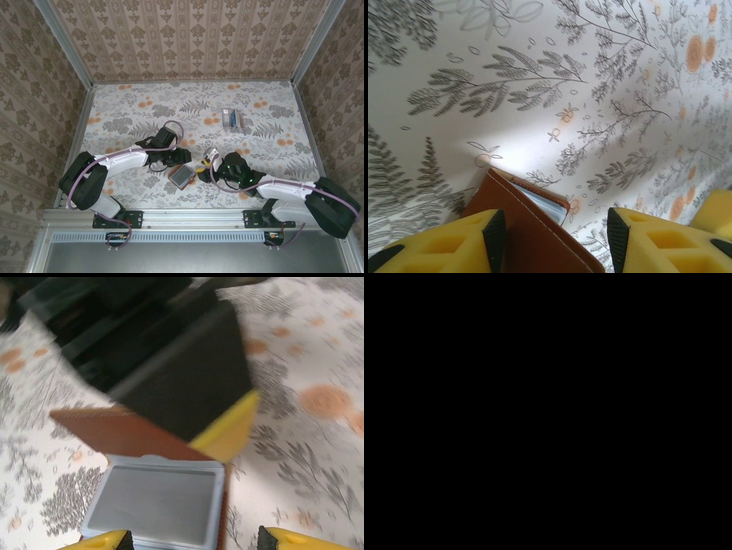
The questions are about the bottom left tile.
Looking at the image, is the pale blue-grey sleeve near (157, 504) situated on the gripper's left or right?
left
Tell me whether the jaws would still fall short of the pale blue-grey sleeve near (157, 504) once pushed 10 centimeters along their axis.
no
